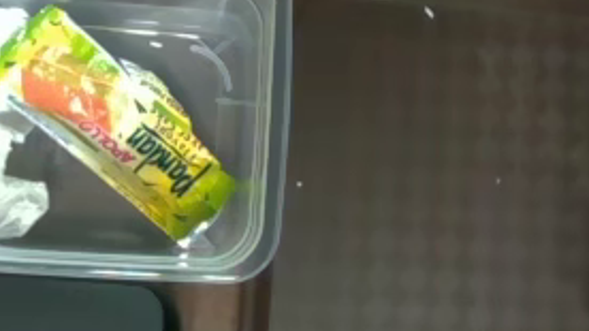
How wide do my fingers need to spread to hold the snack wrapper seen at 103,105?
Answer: 6 centimeters
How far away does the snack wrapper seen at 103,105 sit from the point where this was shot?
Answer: 35 centimeters
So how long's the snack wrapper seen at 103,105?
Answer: 13 centimeters
